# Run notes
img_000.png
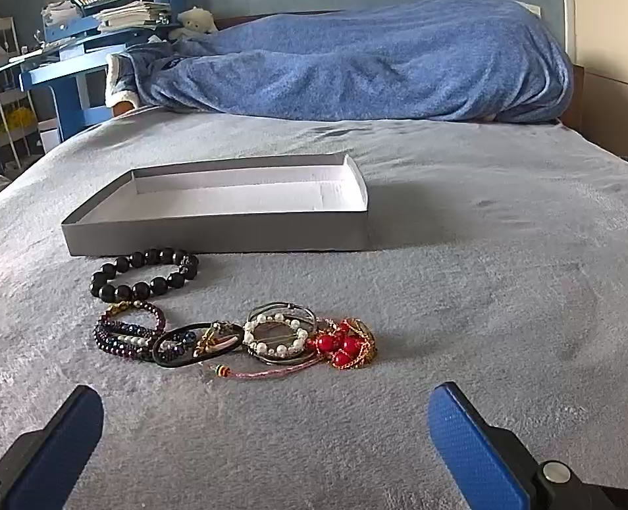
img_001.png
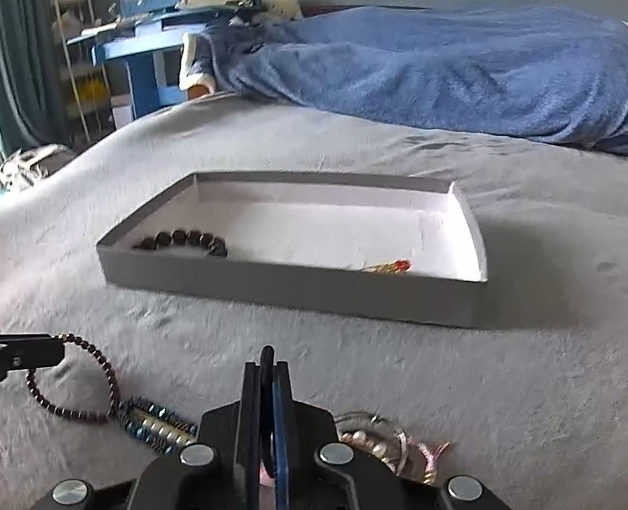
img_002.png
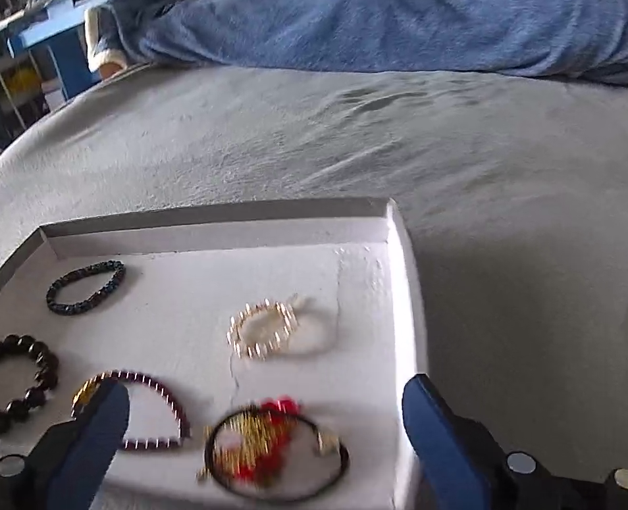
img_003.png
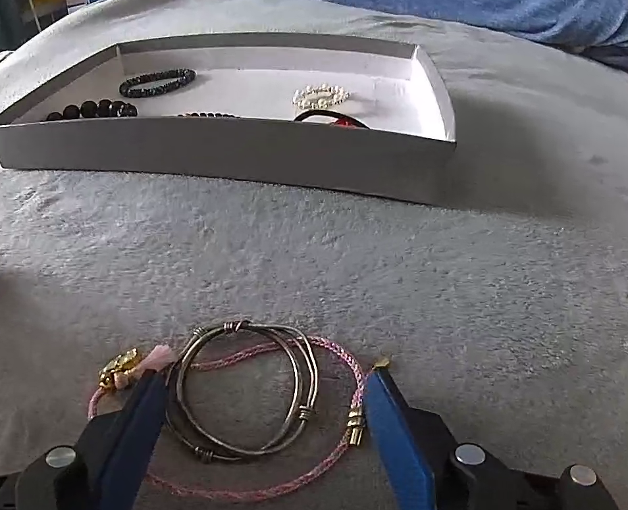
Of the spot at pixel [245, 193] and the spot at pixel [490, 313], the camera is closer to the spot at pixel [490, 313].
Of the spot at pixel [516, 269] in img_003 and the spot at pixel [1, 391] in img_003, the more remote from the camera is the spot at pixel [516, 269] in img_003.
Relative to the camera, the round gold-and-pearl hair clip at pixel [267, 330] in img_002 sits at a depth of 22 centimetres.
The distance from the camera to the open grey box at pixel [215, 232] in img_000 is 34 centimetres.
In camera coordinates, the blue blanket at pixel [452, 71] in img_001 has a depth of 91 centimetres.
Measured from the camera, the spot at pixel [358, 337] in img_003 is 14 centimetres away.
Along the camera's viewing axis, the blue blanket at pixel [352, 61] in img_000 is 105 centimetres out.
